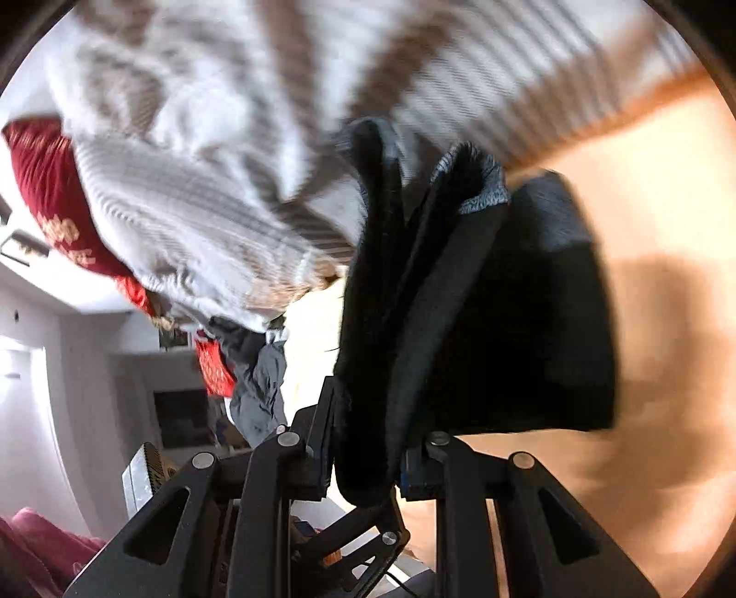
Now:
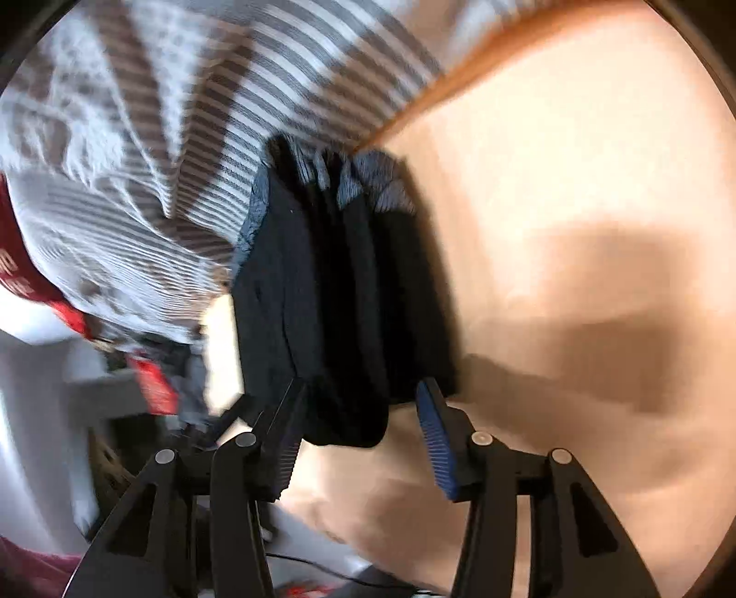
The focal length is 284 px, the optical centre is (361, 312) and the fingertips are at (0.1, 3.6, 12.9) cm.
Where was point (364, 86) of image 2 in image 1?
[555, 104]
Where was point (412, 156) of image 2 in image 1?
[580, 184]
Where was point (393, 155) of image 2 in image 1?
[567, 181]
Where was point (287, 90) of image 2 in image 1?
[483, 88]
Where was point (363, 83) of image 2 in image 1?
[555, 101]
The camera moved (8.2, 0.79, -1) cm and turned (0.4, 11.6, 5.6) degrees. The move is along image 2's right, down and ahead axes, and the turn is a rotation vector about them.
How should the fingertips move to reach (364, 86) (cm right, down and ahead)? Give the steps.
In image 1: (555, 104)
Lens distortion: too large to triangulate
Depth ≈ 14.2 cm
Right of the camera ≈ 0.2 cm
Down from the camera ≈ -14.9 cm
Offset = (right, down, depth) − fingertips = (0.2, -14.9, 14.2) − (0.1, 3.6, 12.9) = (0.1, -18.5, 1.3) cm
Between the fingers? no
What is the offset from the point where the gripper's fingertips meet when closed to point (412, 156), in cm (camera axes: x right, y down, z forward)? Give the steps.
In image 1: (580, 184)
Lens distortion: too large to triangulate
Depth ≈ 15.1 cm
Right of the camera ≈ 3.1 cm
Down from the camera ≈ -9.4 cm
Offset = (right, down, depth) − fingertips = (3.1, -9.4, 15.1) − (0.1, 3.6, 12.9) = (3.0, -13.0, 2.2) cm
Between the fingers? no
